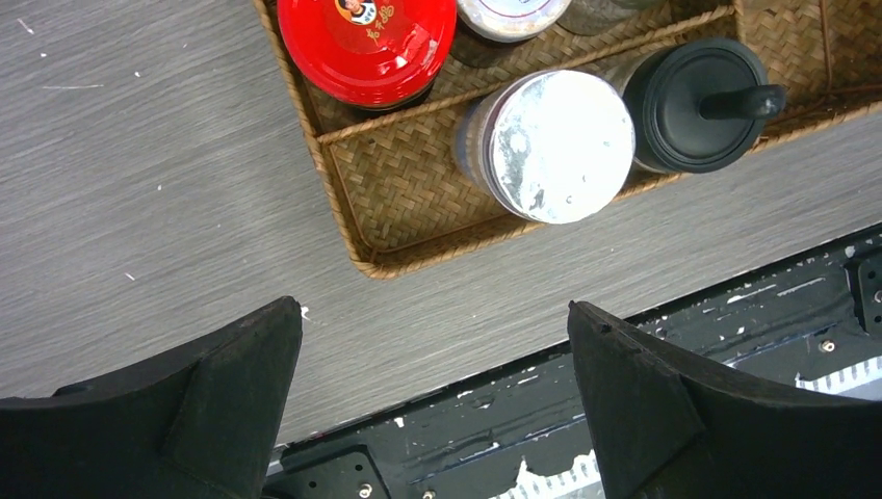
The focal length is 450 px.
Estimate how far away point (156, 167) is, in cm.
30.1
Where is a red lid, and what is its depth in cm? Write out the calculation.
Pixel: (368, 46)
Endpoints: (290, 54), (446, 54)
Size in the image = 446 − 290 = 156 px
Real size ≈ 5.8 cm
Distance = focal length × real size ÷ size in the image = 450 × 5.8 ÷ 156 = 16.7 cm
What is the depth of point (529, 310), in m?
0.345
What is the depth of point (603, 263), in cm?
33.9
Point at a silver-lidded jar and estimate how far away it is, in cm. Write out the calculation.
Pixel: (543, 142)
Endpoints: (514, 83), (584, 217)
Size in the image = √((584 − 514)² + (217 − 83)²) = 151 px
Real size ≈ 5.6 cm
Distance = focal length × real size ÷ size in the image = 450 × 5.6 ÷ 151 = 16.7 cm
